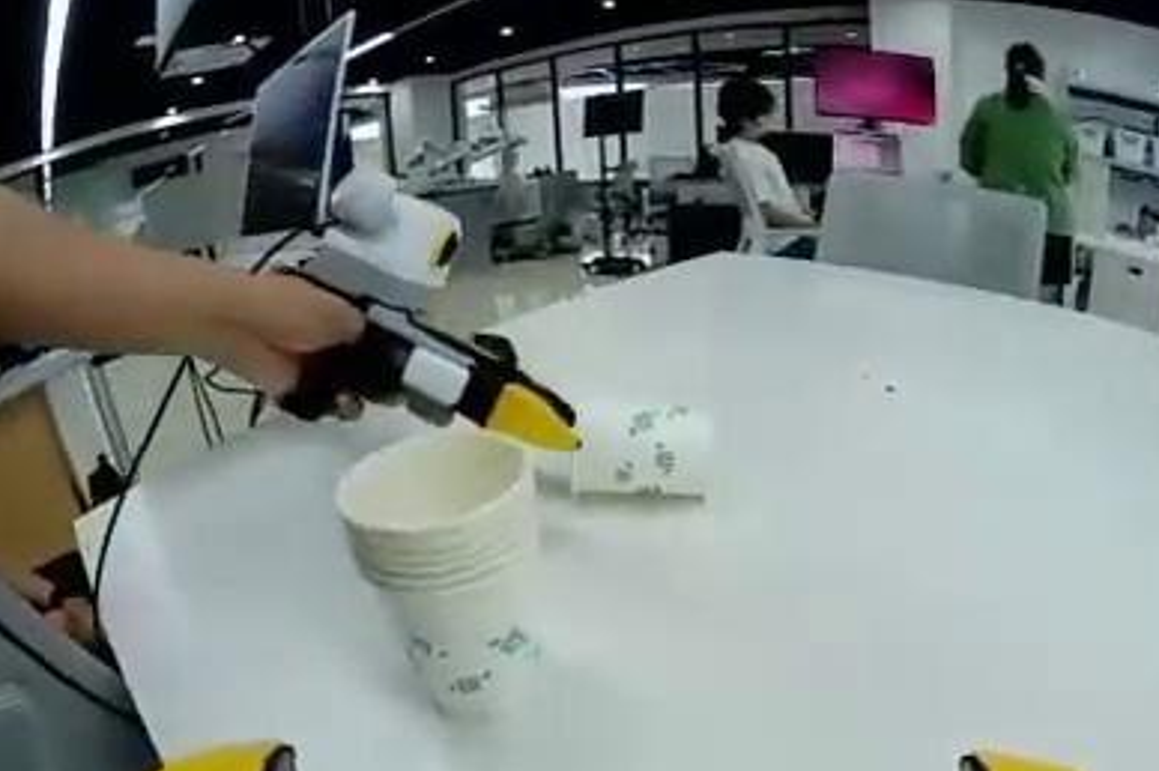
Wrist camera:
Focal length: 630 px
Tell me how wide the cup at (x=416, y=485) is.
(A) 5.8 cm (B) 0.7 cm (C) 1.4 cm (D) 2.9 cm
A
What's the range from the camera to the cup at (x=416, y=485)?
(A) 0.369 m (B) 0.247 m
B
